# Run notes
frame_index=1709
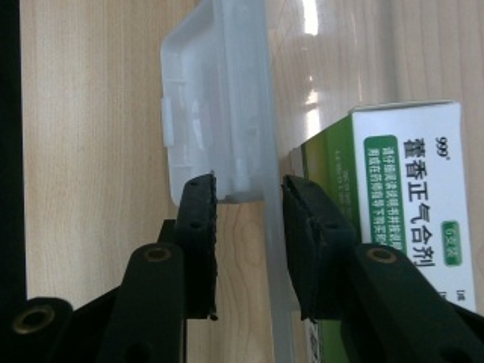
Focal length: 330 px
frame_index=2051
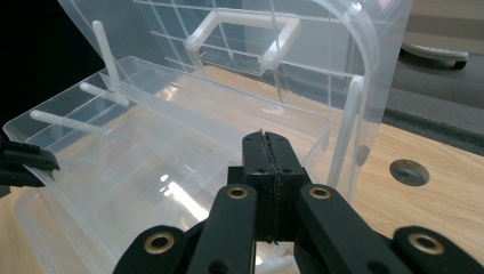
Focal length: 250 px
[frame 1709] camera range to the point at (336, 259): 0.073 meters
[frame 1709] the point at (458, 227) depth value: 0.089 meters
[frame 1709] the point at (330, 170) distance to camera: 0.094 meters
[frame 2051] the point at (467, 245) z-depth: 0.276 meters
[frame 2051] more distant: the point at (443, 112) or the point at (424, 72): the point at (424, 72)
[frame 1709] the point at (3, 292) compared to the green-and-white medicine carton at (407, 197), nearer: the green-and-white medicine carton at (407, 197)
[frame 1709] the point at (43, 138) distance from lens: 0.182 meters
